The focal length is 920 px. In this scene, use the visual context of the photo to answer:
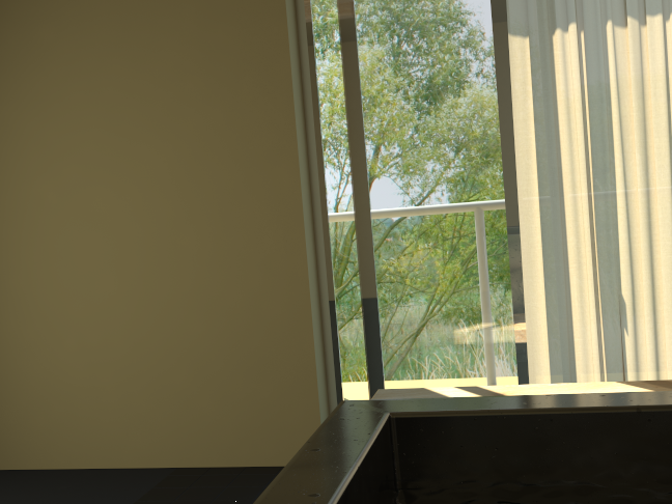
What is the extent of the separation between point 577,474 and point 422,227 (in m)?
2.45

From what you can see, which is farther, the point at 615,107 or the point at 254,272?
the point at 254,272

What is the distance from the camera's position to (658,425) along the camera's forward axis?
1.30 m

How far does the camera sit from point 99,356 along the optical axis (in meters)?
3.90

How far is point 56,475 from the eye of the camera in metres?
3.89

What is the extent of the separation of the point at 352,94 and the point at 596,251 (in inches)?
45.5

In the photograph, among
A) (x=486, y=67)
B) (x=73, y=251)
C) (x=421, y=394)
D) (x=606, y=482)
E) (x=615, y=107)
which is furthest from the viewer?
(x=73, y=251)

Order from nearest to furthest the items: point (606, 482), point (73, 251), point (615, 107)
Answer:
point (606, 482)
point (615, 107)
point (73, 251)

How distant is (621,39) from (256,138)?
56.1 inches

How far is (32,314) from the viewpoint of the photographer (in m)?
3.95

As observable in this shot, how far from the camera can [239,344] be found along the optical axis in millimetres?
3765

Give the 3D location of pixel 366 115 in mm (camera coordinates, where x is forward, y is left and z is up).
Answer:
(3758, -124, 557)

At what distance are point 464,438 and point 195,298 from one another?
255cm

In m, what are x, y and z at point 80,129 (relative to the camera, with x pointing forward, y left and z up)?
(3.84, 1.08, 0.52)

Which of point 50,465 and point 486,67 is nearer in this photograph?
point 486,67

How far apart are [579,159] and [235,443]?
5.82ft

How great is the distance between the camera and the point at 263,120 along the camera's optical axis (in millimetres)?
3672

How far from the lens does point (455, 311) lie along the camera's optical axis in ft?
12.3

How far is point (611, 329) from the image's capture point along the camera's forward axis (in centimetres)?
342

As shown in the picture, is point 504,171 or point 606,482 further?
point 504,171

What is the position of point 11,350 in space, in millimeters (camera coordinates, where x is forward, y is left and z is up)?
(3984, 1416, -428)

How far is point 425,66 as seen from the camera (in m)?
3.69

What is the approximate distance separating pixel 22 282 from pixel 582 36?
250cm
